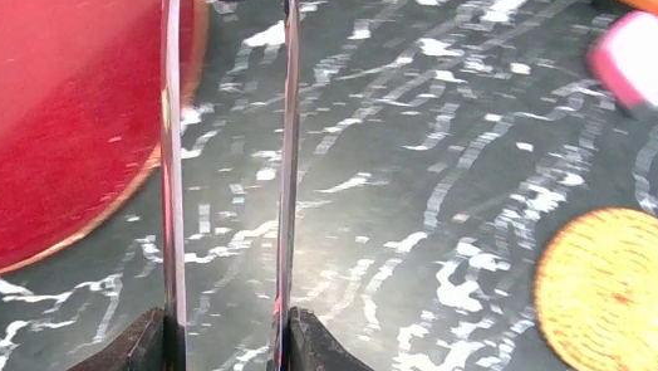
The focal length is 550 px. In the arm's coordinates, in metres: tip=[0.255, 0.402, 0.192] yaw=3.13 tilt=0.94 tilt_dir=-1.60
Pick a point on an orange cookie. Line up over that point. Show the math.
Orange cookie: at (619, 272)
Where the gripper would land: (228, 305)
Error right in the image ~ 0.240 m
Error up in the image ~ 0.020 m
Image right, in the arm's axes = (cos(yaw), sin(yaw)) = (cos(3.13), sin(3.13)) = (-1.000, 0.012)
Image up, in the arm's axes = (-sin(yaw), cos(yaw)) = (-0.012, -1.000)
Move = error right * image right + error up * image up = 0.240 * (-1.000, 0.012) + 0.020 * (-0.012, -1.000) = (-0.240, -0.017) m
New position = tip + move = (0.255, 0.402) + (-0.240, -0.017) = (0.015, 0.385) m
Length of the move = sqrt((-0.240)**2 + (-0.017)**2) = 0.241 m
Lined up before moving (within 0.02 m)? 0.241 >= 0.02, so no
